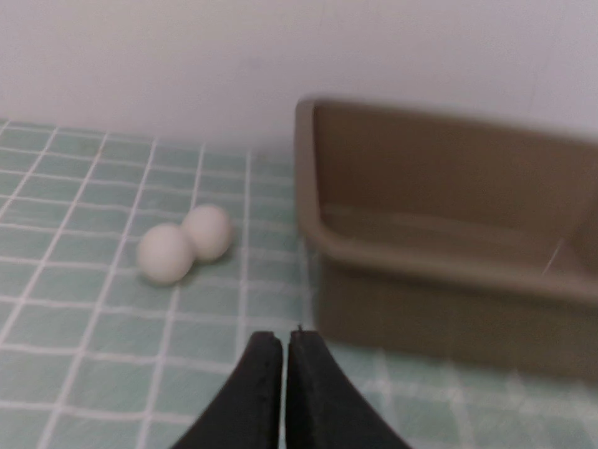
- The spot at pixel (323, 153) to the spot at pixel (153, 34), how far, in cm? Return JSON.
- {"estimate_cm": 19.5}
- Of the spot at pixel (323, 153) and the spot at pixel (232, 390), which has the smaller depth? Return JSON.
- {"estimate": "spot at pixel (232, 390)"}
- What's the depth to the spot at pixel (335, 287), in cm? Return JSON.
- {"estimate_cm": 33.5}
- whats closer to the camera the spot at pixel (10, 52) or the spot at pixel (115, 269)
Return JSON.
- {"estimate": "spot at pixel (115, 269)"}
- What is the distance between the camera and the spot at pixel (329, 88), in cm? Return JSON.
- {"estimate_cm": 57.7}
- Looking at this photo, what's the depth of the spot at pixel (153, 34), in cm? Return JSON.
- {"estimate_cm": 52.3}
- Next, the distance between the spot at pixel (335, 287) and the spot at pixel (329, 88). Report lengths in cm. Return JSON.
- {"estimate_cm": 30.0}
